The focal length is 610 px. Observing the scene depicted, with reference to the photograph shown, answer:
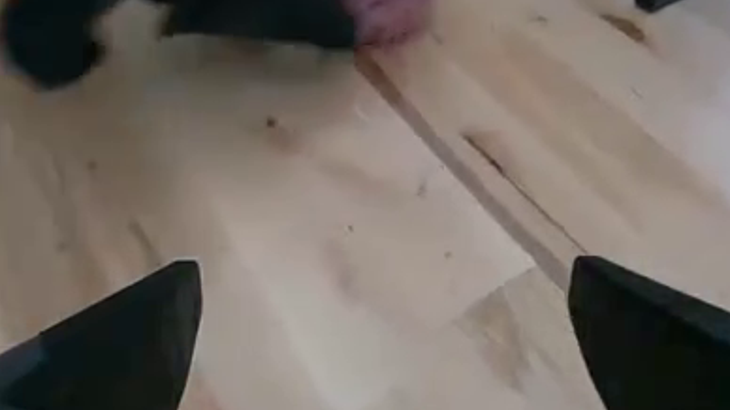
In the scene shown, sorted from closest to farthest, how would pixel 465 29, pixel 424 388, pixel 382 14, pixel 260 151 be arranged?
pixel 424 388 → pixel 260 151 → pixel 382 14 → pixel 465 29

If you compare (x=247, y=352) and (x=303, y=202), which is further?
(x=303, y=202)

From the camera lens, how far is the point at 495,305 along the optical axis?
21.6 cm

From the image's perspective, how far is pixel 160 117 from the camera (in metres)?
0.26

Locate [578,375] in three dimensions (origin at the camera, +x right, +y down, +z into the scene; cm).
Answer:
(6.8, 5.5, 20.4)

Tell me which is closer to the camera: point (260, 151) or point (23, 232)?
point (23, 232)

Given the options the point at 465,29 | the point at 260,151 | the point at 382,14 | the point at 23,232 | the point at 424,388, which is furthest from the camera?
the point at 465,29

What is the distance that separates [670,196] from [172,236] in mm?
196

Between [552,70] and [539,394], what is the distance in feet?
0.52

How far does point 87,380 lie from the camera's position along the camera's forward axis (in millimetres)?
66

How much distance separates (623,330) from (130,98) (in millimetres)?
232

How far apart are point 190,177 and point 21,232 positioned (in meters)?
0.07

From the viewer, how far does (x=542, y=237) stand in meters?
0.23

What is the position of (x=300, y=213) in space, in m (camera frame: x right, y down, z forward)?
(-0.025, 0.003, 0.234)

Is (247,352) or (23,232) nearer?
(247,352)

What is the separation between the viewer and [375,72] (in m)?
0.28

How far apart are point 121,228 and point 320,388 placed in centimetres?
9.6

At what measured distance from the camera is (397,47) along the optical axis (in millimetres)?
293

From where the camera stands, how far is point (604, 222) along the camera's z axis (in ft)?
0.79

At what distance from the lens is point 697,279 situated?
8.96 inches

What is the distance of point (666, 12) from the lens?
322 millimetres

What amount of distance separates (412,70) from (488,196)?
7.7cm

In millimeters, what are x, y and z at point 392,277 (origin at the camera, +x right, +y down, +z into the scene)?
(9, 26, 220)
